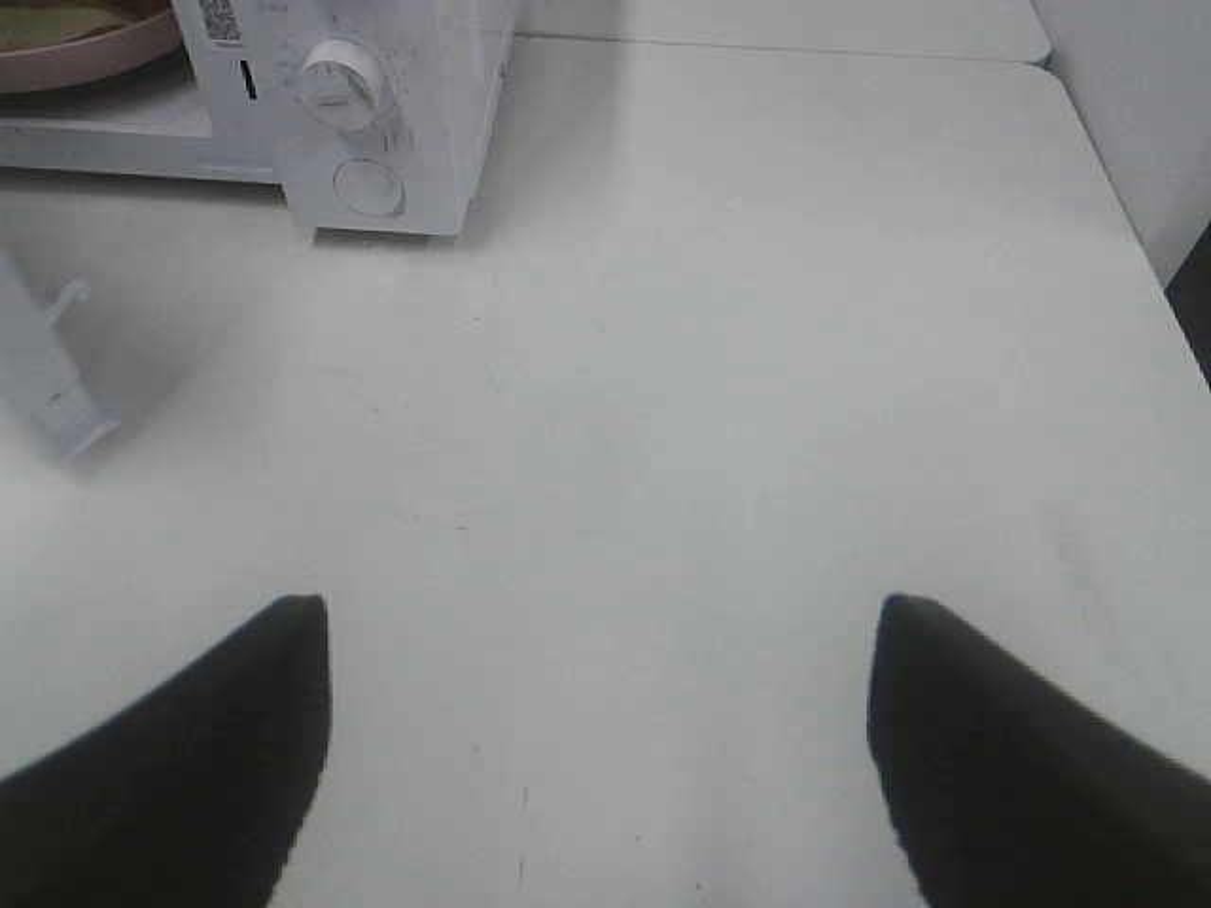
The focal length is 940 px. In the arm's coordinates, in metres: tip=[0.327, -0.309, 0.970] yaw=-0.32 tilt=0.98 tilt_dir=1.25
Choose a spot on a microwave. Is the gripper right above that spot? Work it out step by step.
Microwave: at (354, 104)
Going straight down, the gripper lands: below the picture
Offset right in the picture ≈ -0.109 m
Offset up in the picture ≈ 0.328 m
Picture right, in the arm's axes = (cos(yaw), sin(yaw)) = (cos(-0.32), sin(-0.32)) = (0.949, -0.315)
Picture up, in the arm's axes = (-sin(yaw), cos(yaw)) = (0.315, 0.949)
Move = offset right × picture right + offset up × picture up = -0.109 × (0.949, -0.315) + 0.328 × (0.315, 0.949) = (0.000, 0.346) m
Goal = tip + move = (0.327, -0.309) + (0.000, 0.346) = (0.327, 0.037) m
Distance to move = √(0.000² + 0.346²) = 0.346 m
Lined up (within 0.02 m)? 0.346 ≥ 0.02, so no
